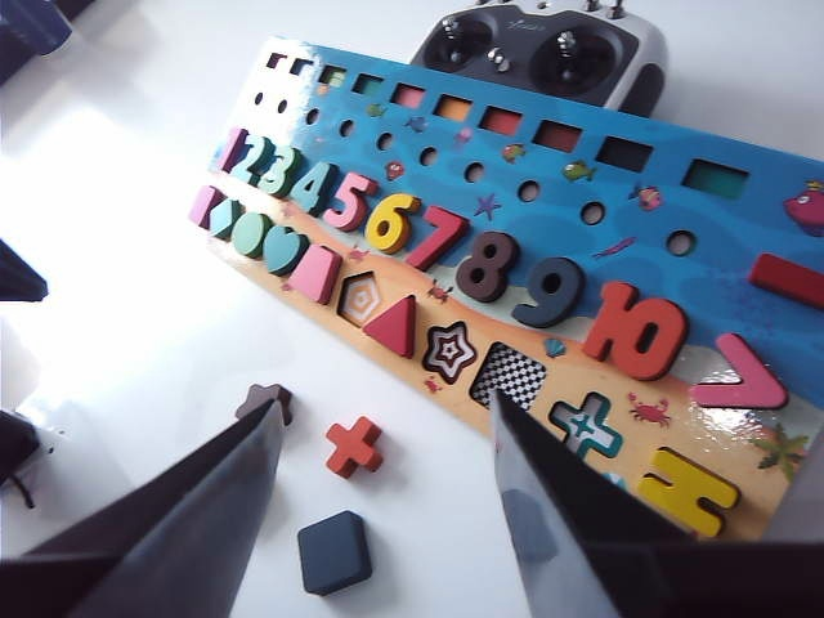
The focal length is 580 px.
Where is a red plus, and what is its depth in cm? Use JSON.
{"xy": [355, 440], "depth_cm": 32.3}
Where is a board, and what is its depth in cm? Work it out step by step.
Position in the image: (608, 267)
Endpoints: (455, 414), (603, 109)
Apparent size = sqrt((603 - 455)**2 + (414 - 109)**2) = 339 px
True size ~ 17.9 cm
Depth = focal length * true size / apparent size = 580 * 17.9 / 339 = 30.6 cm
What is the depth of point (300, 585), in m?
0.310
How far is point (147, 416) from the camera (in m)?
0.395
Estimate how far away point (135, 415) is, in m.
0.400
